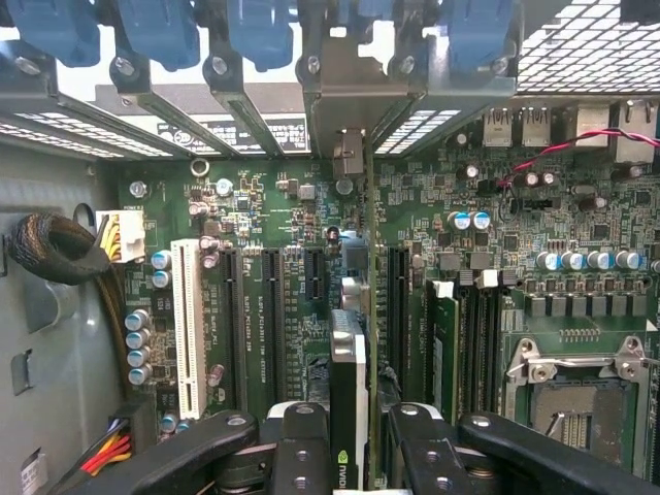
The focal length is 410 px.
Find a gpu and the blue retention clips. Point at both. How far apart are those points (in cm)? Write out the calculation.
Gpu: pixel (349, 381), depth ≈ 13.4 cm
Blue retention clips: pixel (258, 26), depth ≈ 7.6 cm
Offset across the image ≈ 8.7 cm
Depth offset = 13.4 − 7.6 = 5.8 cm
Straight-line distance = √(offset across the image² + depth offset²) = √(8.7² + 5.8²) = 10.5 cm
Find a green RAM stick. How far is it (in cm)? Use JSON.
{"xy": [443, 345], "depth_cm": 18.6}
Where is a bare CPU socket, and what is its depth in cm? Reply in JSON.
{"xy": [578, 397], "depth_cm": 20.9}
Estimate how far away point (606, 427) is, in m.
0.212
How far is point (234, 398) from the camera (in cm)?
20.5
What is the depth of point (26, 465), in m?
0.145
